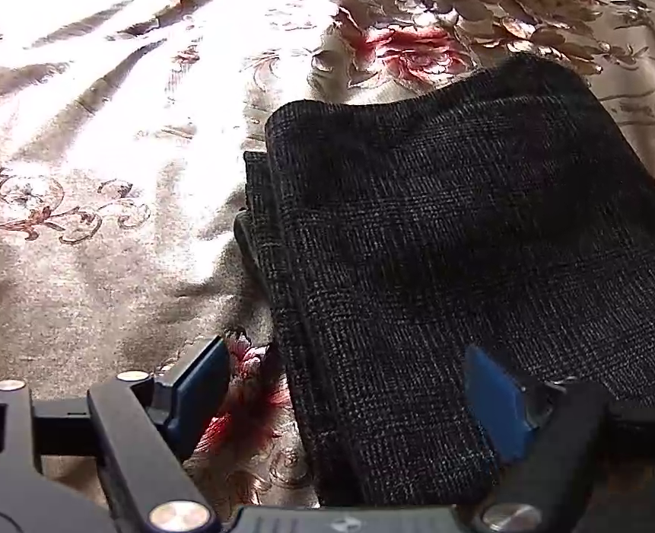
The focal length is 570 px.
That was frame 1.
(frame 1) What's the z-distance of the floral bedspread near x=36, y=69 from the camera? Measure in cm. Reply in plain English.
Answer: Somewhere near 34.4 cm.
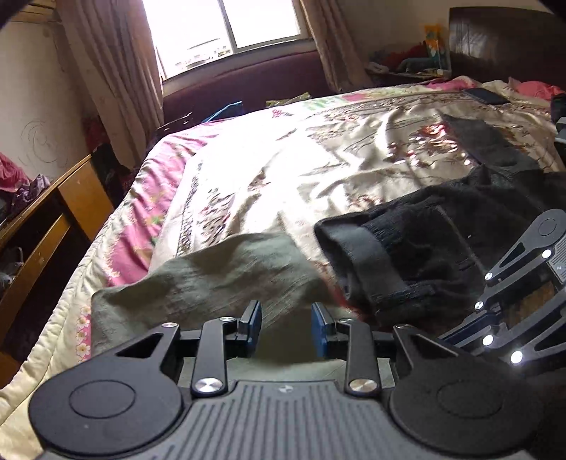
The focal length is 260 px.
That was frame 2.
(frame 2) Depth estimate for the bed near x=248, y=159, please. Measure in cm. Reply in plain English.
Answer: About 59.2 cm from the camera.
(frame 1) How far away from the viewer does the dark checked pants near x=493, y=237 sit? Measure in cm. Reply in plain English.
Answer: Around 22.6 cm.
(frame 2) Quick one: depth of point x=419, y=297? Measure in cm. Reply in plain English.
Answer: 18.9 cm.
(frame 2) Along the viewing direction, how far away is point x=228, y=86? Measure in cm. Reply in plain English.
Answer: Maybe 174.5 cm.
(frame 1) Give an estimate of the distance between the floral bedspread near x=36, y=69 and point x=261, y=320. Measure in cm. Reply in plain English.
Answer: About 26.2 cm, straight-line.
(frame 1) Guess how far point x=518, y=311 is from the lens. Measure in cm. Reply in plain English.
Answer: About 21.0 cm.
